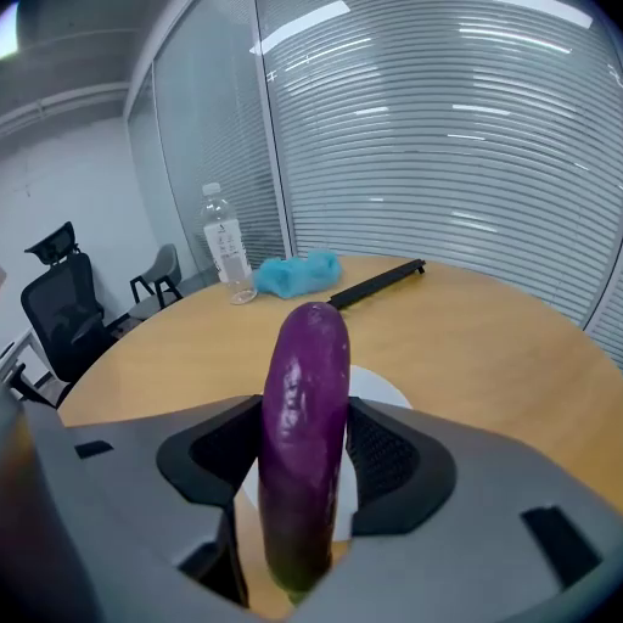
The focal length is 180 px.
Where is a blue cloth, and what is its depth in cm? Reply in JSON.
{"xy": [296, 274], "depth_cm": 37.8}
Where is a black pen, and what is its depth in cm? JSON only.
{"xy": [379, 281], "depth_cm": 33.2}
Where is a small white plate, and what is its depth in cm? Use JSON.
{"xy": [392, 396], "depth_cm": 16.4}
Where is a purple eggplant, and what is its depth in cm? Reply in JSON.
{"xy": [306, 426], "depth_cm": 7.4}
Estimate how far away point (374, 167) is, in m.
0.432
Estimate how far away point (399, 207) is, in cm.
45.7
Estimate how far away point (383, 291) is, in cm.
35.2
